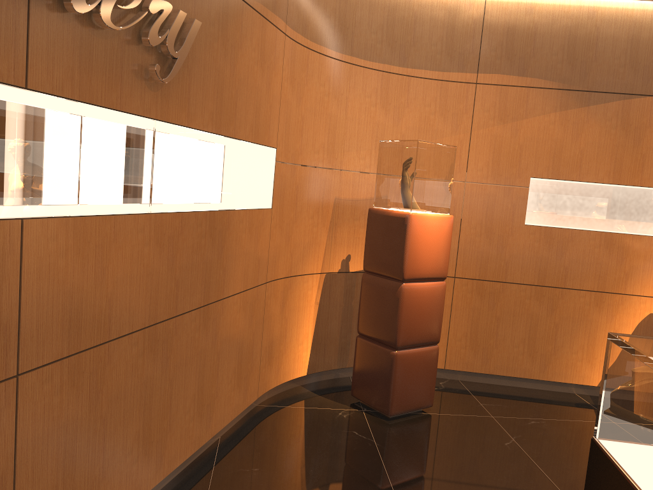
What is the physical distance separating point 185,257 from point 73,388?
869mm

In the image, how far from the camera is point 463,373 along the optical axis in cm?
508

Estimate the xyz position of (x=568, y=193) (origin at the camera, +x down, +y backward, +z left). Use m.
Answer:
(-0.44, -4.80, -2.05)

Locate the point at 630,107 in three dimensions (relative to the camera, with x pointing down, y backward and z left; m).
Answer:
(-1.14, -4.68, -2.52)

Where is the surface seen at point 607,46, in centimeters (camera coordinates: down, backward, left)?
(-163, -465, -231)

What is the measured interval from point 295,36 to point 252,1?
0.72m

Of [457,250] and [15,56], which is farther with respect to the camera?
[457,250]

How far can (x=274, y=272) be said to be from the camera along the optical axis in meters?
4.01

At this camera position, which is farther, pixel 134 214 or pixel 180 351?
pixel 180 351

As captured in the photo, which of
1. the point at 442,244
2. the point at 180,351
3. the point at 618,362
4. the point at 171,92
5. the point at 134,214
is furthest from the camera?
the point at 442,244

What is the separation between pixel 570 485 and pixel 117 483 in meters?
2.55

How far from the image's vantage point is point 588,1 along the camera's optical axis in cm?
463

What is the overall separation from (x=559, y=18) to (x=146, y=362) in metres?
4.21

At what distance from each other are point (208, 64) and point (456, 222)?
281 centimetres

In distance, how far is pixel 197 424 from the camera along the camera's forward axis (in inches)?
123

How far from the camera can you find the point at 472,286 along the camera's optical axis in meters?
4.95

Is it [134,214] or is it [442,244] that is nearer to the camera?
[134,214]

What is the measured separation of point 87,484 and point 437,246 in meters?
2.70

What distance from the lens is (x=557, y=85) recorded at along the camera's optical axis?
4720 millimetres

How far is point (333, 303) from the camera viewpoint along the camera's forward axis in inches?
184

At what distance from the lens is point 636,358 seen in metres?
1.71

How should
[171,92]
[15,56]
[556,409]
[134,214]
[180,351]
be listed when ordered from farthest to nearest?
[556,409] → [180,351] → [171,92] → [134,214] → [15,56]

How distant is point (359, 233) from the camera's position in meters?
4.72
